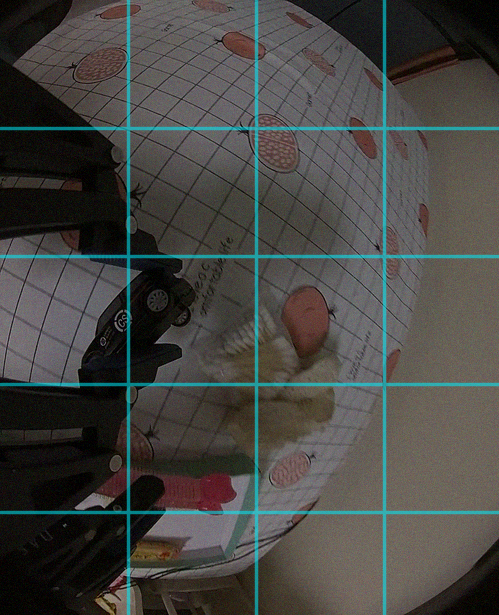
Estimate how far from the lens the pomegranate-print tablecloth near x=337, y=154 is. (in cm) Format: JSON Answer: {"answer_cm": 23}
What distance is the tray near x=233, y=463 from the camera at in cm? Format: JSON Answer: {"answer_cm": 20}
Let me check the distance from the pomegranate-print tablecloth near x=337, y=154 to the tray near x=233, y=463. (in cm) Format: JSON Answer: {"answer_cm": 38}
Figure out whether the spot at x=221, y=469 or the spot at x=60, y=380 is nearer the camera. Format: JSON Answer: {"answer": "spot at x=60, y=380"}
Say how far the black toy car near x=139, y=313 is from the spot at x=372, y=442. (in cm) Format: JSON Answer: {"answer_cm": 43}
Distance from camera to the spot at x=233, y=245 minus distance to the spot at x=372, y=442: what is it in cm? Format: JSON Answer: {"answer_cm": -12}
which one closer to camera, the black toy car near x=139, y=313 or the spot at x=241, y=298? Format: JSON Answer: {"answer": "black toy car near x=139, y=313"}
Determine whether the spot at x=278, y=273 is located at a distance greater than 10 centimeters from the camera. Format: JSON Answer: {"answer": true}
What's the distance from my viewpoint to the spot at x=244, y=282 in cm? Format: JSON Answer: {"answer_cm": 20}
